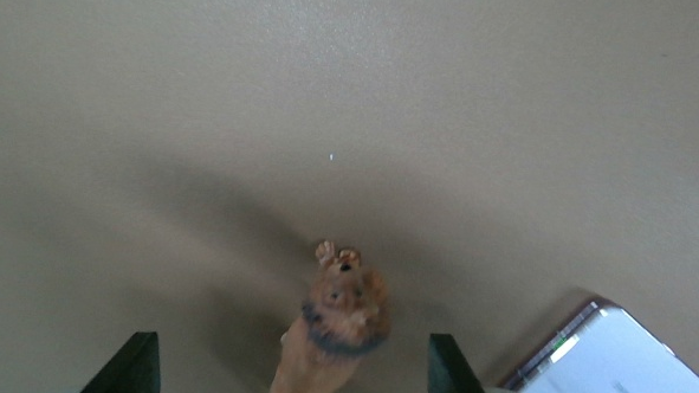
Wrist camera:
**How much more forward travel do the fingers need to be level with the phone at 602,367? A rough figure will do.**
Around 2 inches

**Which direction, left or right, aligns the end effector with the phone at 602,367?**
Right

